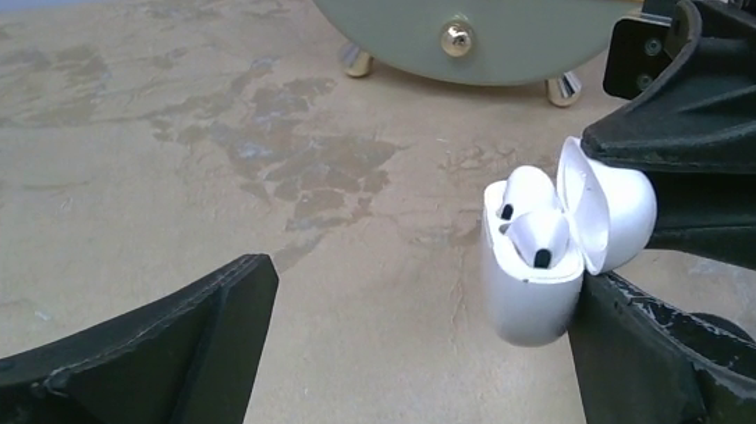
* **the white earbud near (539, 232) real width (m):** 0.013
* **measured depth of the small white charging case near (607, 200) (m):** 0.118
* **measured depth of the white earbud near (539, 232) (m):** 0.118
